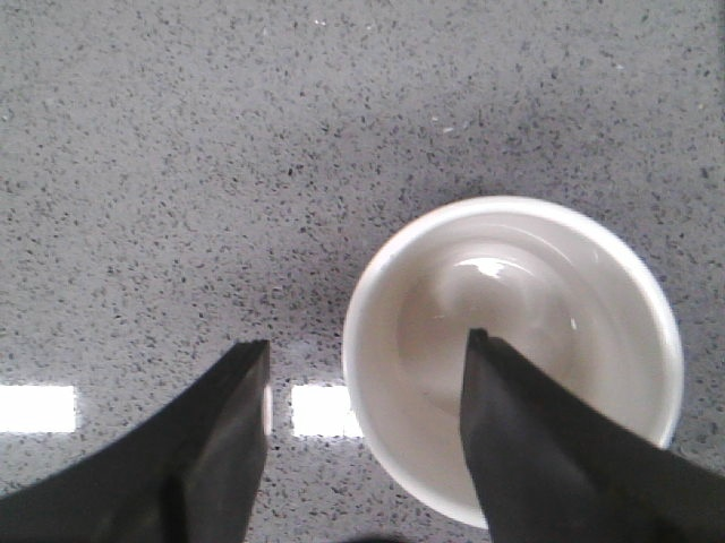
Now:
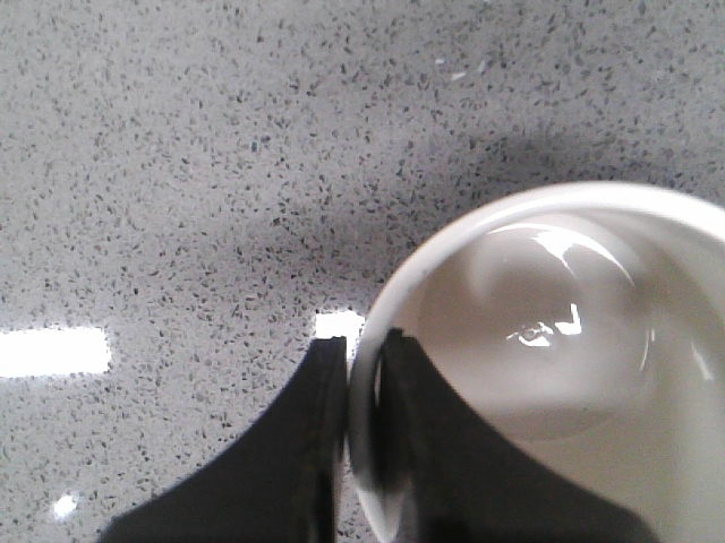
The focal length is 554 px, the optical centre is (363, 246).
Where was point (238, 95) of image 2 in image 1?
[281, 133]
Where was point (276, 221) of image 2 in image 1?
[302, 229]
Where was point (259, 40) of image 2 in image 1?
[301, 94]
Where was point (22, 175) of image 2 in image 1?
[100, 184]
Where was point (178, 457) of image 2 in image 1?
hidden
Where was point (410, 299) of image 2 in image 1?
[404, 289]
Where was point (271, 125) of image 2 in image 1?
[304, 156]
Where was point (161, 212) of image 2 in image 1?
[210, 218]
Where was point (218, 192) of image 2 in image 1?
[258, 205]
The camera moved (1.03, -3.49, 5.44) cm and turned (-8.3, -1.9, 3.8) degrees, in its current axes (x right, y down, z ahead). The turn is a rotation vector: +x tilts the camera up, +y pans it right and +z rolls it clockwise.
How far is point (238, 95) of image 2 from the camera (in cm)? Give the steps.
Same point in image 1: (281, 133)
Lens distortion: small
Without the rotation = (281, 133) rotated by (8.3, 1.9, -3.8) degrees = (286, 52)
Disparity in x = 286 − 238 = 48 px
Pixels from centre = 286 − 363 = -77 px
Depth = (focal length × move right − pixels from centre × move ahead) / disparity = (554 × 1.03 − (-77) × 5.44) / 48 = (570.62 − (-418.88)) / 48 = 989.5 / 48 = 20.6 cm
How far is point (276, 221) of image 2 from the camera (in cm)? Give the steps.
Same point in image 1: (302, 229)
Lens distortion: small
Without the rotation = (302, 229) rotated by (8.3, 1.9, -3.8) degrees = (316, 152)
Disparity in y = 152 − 221 = -69 px
Pixels from centre = 152 − 246 = -94 px
Depth = (focal length × move down − pixels from centre × move ahead) / disparity = (554 × (-3.49) − (-94) × 5.44) / (-69) = (-1933.46 − (-511.36)) / (-69) = -1422.1 / (-69) = 20.6 cm
